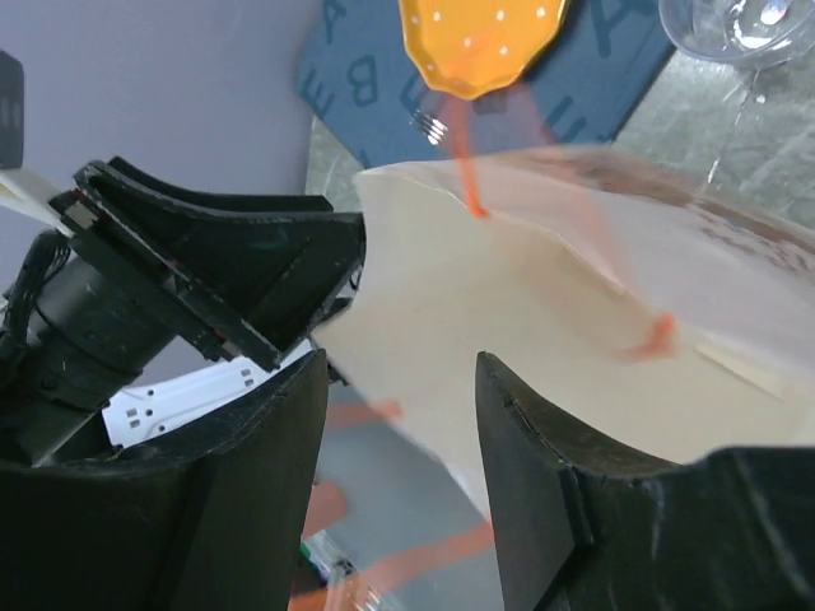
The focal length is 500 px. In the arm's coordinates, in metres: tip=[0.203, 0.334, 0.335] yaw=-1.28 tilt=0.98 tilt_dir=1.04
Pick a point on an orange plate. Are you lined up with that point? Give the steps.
Orange plate: pixel (471, 50)
Where the gripper would land, going straight down: (727, 260)
Error right in the image: about -0.233 m
Error up in the image: about 0.181 m
Image right, in the arm's axes = (cos(yaw), sin(yaw)) = (cos(-1.28), sin(-1.28)) = (0.287, -0.958)
Image up, in the arm's axes = (-sin(yaw), cos(yaw)) = (0.958, 0.287)
Move = error right * image right + error up * image up = -0.233 * (0.287, -0.958) + 0.181 * (0.958, 0.287) = (0.107, 0.275) m
Goal = tip + move = (0.203, 0.334) + (0.107, 0.275) = (0.310, 0.609) m
Distance to move = sqrt(0.107^2 + 0.275^2) = 0.295 m
Lined up (within 0.02 m)? 0.295 >= 0.02, so no
